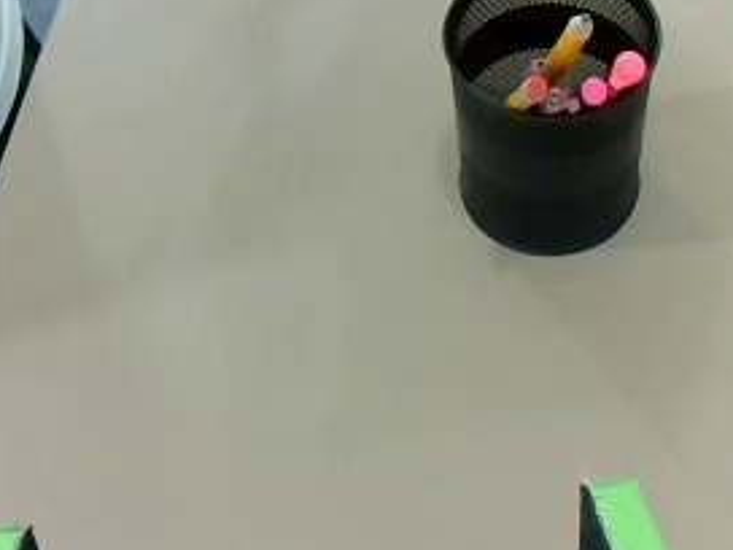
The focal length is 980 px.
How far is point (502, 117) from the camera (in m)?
0.345
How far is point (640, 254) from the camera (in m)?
0.408
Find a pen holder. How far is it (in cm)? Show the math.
Pixel: (548, 181)
Endpoints: (456, 103), (645, 103)
Apparent size = 645 - 456 = 189 px
True size ~ 7.1 cm
Distance from the camera = focal length * true size / apparent size = 980 * 7.1 / 189 = 36.8 cm
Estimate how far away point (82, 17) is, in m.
0.552
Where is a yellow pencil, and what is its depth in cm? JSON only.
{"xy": [578, 33], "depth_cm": 35.8}
